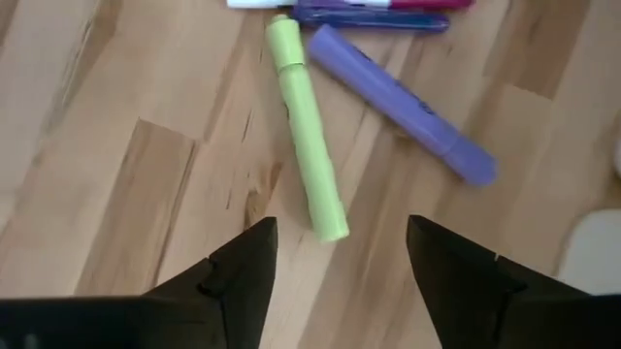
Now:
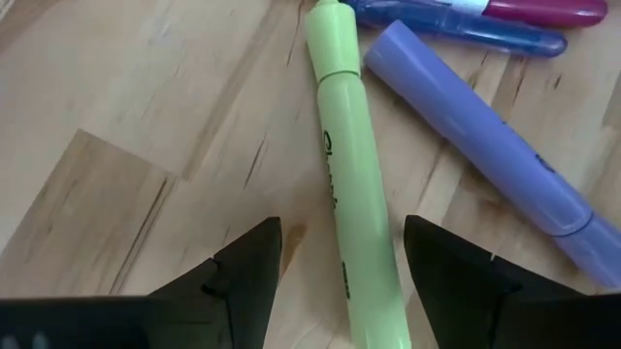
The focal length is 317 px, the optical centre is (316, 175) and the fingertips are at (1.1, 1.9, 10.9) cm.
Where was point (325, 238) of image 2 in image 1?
[294, 170]
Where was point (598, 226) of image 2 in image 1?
[463, 144]
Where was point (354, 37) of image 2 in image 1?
[297, 40]
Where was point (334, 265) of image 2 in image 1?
[300, 187]
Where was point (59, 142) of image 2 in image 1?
[127, 127]
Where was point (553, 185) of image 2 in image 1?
[433, 122]
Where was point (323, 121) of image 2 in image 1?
[284, 99]
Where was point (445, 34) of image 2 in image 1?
[363, 25]
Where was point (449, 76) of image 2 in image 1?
[361, 58]
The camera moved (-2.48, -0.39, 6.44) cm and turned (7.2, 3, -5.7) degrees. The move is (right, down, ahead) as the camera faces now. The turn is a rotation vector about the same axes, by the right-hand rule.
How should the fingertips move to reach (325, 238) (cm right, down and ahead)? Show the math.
Match in image 1: (294, 170)
Lens distortion: small
With the camera's turn undone = (294, 170) rotated by (-7.2, -3, 5.7) degrees = (276, 207)
Shift in x = 276 - 325 = -49 px
Pixels from centre = 276 - 316 = -40 px
Depth = (focal length × move right - pixels from centre × move ahead) / shift = (317 × (-2.48) - (-40) × 6.44) / (-49) = (-786.16 - (-257.6)) / (-49) = -528.56 / (-49) = 10.8 cm
Right of the camera = (x - centre x) × depth / focal length = (325 - 316) × 10.8 / 317 = 0.3 cm
Down from the camera = (y - centre y) × depth / focal length = (238 - 175) × 10.8 / 317 = 2.1 cm
From the fingertips = (right, down, depth) - fingertips = (0.3, 2.1, 10.8) - (1.1, 1.9, 10.9) = (-0.8, 0.2, -0.1) cm
Between the fingers? yes
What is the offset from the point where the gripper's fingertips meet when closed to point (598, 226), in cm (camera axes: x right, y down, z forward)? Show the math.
Match in image 1: (463, 144)
Lens distortion: small
With the camera's turn undone = (463, 144) rotated by (-7.2, -3, 5.7) degrees = (443, 198)
Shift in x = 443 - 598 = -155 px
Pixels from centre = 443 - 316 = 127 px
Depth = (focal length × move right - pixels from centre × move ahead) / shift = (317 × (-2.48) - 127 × 6.44) / (-155) = (-786.16 - 817.88) / (-155) = -1604.04 / (-155) = 10.3 cm
Right of the camera = (x - centre x) × depth / focal length = (598 - 316) × 10.3 / 317 = 9.2 cm
Down from the camera = (y - centre y) × depth / focal length = (226 - 175) × 10.3 / 317 = 1.7 cm
From the fingertips = (right, down, depth) - fingertips = (9.2, 1.7, 10.3) - (1.1, 1.9, 10.9) = (8.1, -0.2, -0.6) cm
Between the fingers? no
